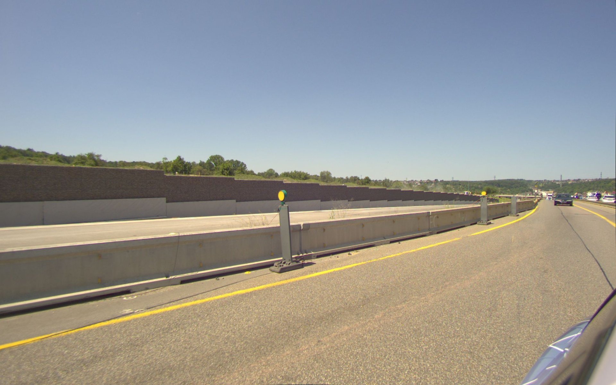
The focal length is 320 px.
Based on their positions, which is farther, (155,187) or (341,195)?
(341,195)

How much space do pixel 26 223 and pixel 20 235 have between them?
9402 millimetres

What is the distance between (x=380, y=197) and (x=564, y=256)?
73.9m

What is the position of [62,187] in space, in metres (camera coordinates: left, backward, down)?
(21.75, -28.71, -0.13)

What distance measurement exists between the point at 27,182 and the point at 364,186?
6019 centimetres

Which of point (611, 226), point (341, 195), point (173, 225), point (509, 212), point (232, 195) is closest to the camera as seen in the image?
point (611, 226)

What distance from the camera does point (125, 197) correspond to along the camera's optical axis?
32905 millimetres

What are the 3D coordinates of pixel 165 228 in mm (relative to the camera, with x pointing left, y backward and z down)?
(9926, -22866, 2763)

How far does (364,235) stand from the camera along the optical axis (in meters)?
8.53

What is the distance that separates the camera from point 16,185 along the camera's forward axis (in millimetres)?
26247

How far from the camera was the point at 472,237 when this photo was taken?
10096mm

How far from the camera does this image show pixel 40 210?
1073 inches

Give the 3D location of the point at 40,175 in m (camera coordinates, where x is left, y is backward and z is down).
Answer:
(22.71, -27.46, -1.12)

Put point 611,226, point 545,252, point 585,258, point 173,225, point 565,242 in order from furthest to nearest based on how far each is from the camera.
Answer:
1. point 173,225
2. point 611,226
3. point 565,242
4. point 545,252
5. point 585,258

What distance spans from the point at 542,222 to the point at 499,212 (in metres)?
3.02

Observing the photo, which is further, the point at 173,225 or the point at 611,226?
the point at 173,225

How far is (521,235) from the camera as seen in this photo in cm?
1084

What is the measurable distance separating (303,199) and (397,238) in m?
46.3

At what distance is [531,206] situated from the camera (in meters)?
27.0

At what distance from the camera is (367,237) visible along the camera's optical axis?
28.3ft

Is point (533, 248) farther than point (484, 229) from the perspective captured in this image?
No

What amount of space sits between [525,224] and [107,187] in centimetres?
3413

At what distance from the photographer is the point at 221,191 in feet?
139
